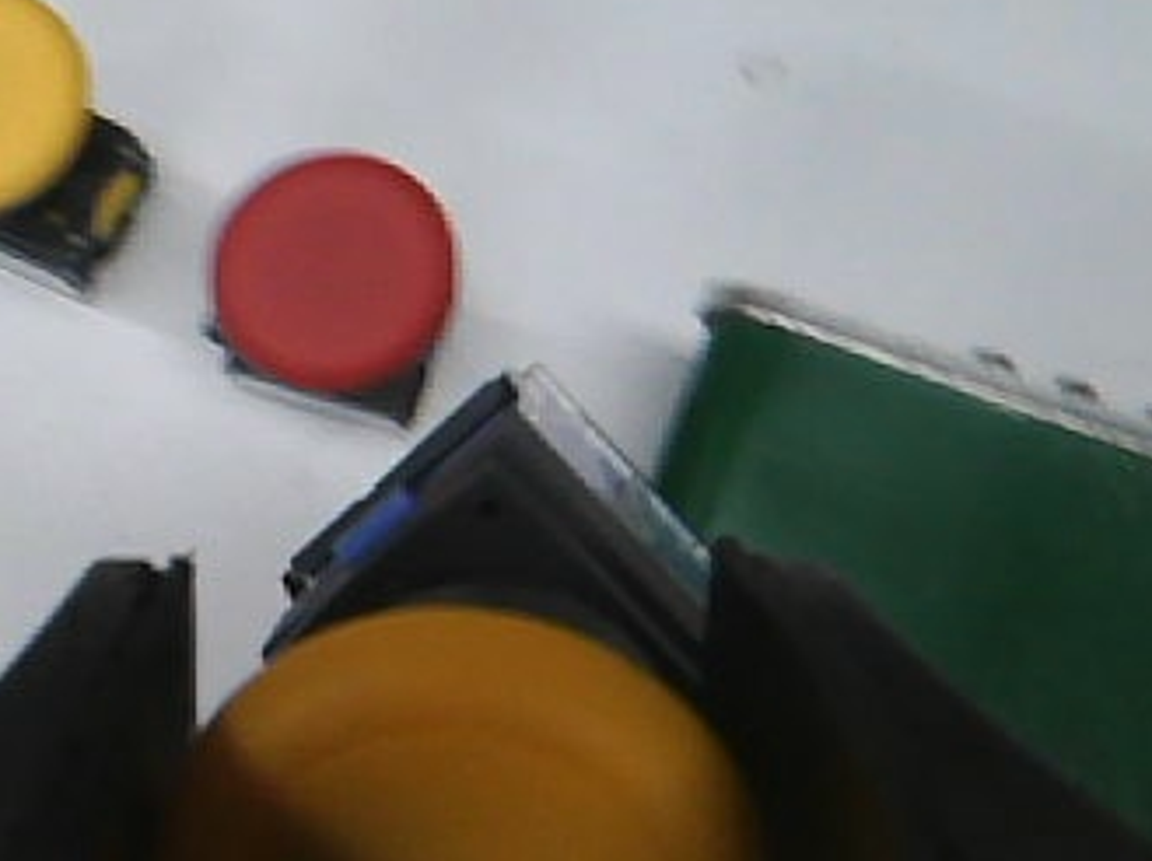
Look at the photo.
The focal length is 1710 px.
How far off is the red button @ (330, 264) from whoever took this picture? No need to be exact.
approx. 261 mm
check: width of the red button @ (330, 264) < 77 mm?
yes
